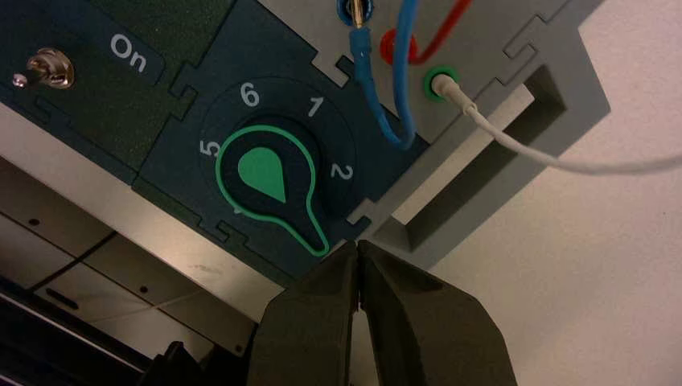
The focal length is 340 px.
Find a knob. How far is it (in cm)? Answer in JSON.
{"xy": [266, 181], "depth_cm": 14.1}
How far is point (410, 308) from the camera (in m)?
0.079
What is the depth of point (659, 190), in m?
0.242
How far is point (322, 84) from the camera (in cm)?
14.5
